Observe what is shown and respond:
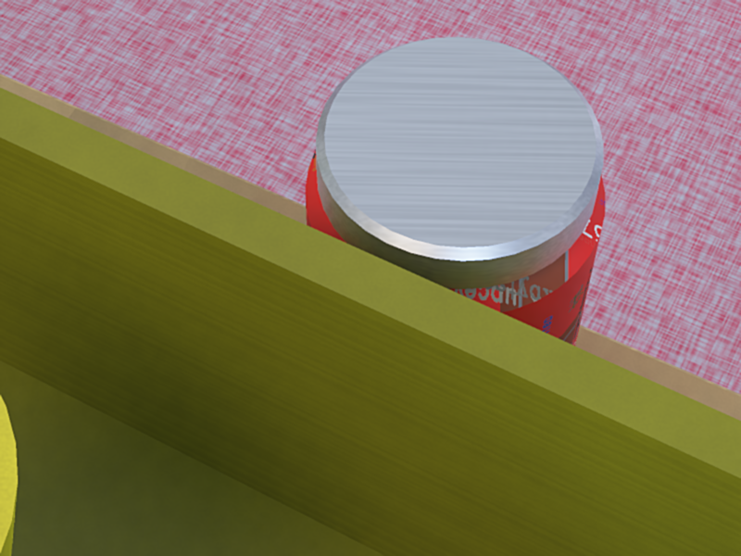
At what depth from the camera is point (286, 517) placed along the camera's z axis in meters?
0.421

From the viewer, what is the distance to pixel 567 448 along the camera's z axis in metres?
0.323

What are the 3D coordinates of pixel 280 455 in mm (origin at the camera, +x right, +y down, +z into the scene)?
(-23, 46, 399)

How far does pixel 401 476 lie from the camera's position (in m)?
0.373

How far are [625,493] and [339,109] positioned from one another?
0.108m

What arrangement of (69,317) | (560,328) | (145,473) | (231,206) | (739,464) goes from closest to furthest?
(739,464), (231,206), (560,328), (69,317), (145,473)

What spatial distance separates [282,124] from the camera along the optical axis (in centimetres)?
160.3

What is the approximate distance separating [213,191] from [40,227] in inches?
2.19

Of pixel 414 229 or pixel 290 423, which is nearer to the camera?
pixel 414 229

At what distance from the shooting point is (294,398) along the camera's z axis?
370mm

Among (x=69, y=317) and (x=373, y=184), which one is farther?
(x=69, y=317)

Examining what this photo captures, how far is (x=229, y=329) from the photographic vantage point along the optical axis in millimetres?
360

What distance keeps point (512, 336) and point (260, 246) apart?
0.187ft

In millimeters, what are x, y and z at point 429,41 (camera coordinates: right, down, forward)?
(14, -56, 367)

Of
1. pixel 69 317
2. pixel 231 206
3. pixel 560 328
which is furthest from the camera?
pixel 69 317

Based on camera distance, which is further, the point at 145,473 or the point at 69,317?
the point at 145,473

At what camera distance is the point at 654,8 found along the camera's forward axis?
170.3 cm

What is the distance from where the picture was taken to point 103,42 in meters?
1.666

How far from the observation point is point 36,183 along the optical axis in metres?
0.353

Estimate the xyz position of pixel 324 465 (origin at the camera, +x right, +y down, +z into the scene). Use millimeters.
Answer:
(-12, 47, 390)

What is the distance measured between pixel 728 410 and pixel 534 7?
4.277ft

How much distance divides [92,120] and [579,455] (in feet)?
0.794

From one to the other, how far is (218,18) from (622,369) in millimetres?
1425
